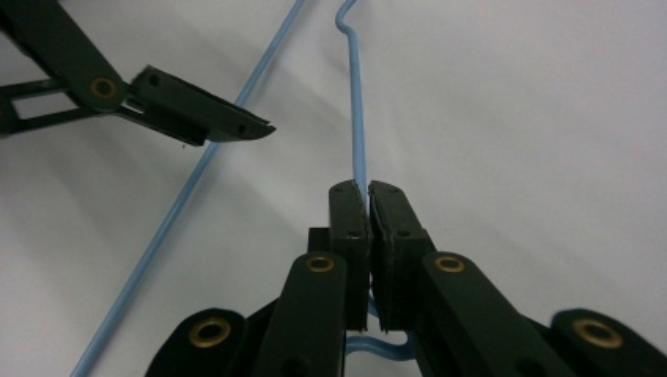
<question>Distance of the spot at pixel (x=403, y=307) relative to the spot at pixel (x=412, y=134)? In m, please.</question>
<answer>0.110</answer>
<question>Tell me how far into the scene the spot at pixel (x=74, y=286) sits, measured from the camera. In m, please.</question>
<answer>0.146</answer>
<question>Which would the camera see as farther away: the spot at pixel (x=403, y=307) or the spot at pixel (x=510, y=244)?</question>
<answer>spot at pixel (x=510, y=244)</answer>
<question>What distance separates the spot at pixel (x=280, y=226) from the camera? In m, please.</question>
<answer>0.153</answer>
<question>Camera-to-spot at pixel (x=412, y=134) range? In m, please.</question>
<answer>0.170</answer>
